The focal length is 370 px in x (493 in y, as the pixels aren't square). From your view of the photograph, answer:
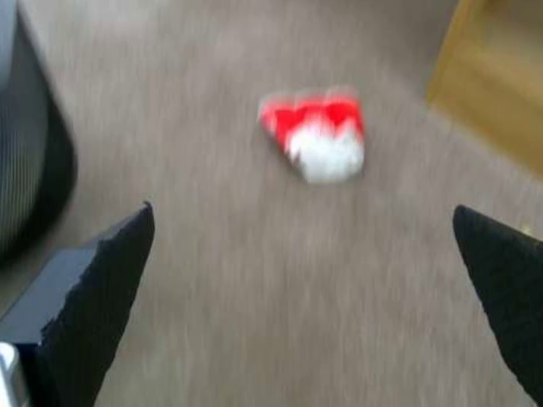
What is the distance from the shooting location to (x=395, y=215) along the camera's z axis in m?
0.543

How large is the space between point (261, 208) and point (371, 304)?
0.591 feet

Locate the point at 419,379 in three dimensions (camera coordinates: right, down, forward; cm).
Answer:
(17.0, 15.1, 41.4)

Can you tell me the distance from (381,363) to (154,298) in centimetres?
27.4

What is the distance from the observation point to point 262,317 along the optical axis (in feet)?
1.443

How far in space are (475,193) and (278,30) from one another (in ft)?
1.492

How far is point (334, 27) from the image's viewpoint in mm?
820

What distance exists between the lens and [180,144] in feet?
1.907

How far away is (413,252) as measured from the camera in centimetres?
51.0

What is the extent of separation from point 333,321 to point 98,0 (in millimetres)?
699

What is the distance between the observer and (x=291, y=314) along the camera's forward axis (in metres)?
0.444

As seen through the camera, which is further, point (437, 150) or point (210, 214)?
point (437, 150)

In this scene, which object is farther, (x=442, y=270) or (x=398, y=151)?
(x=398, y=151)

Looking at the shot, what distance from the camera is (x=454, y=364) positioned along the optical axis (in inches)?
16.78

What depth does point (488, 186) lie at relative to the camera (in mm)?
594

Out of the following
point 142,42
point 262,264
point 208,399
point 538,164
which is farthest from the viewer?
point 142,42

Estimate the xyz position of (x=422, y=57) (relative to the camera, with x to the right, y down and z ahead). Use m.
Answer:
(0.320, -0.233, 0.789)

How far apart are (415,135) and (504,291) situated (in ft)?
1.931

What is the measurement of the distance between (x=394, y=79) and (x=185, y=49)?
16.13 inches

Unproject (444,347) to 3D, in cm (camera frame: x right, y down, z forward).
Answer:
(20.9, 13.1, 43.7)

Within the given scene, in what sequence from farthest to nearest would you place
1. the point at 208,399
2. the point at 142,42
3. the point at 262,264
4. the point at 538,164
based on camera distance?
the point at 142,42, the point at 538,164, the point at 262,264, the point at 208,399

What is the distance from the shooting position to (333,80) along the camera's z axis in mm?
708

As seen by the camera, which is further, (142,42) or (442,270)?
(142,42)
